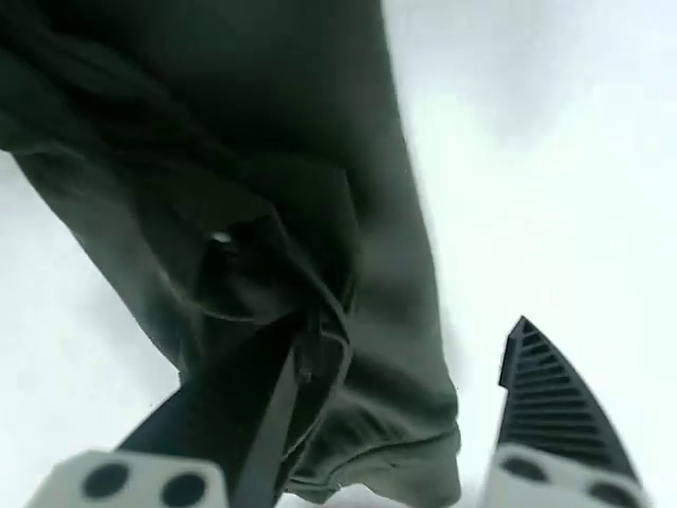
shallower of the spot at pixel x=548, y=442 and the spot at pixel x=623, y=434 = spot at pixel x=548, y=442
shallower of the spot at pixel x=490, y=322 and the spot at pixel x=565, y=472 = spot at pixel x=565, y=472
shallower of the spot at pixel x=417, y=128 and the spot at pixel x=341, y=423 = spot at pixel x=417, y=128
